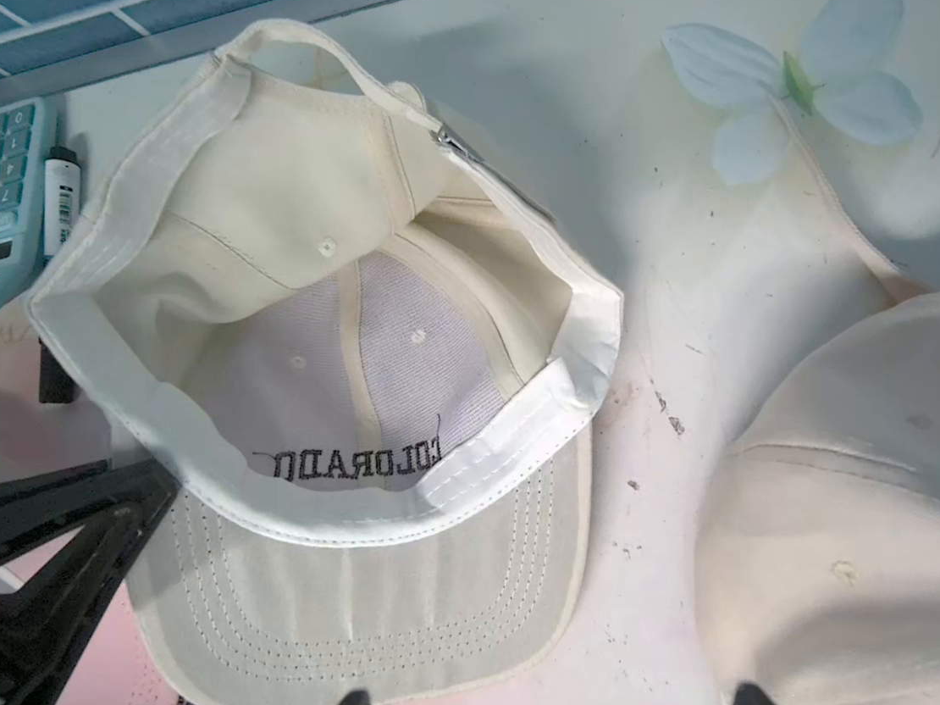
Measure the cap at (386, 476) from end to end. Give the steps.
Real size ≈ 24.6 cm
Endpoints: (98, 197), (554, 639)
Size in the image = √((554 − 98)² + (639 − 197)²) = 635 px
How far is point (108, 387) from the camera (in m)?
0.197
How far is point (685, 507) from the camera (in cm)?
26.1
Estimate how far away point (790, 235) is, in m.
0.263
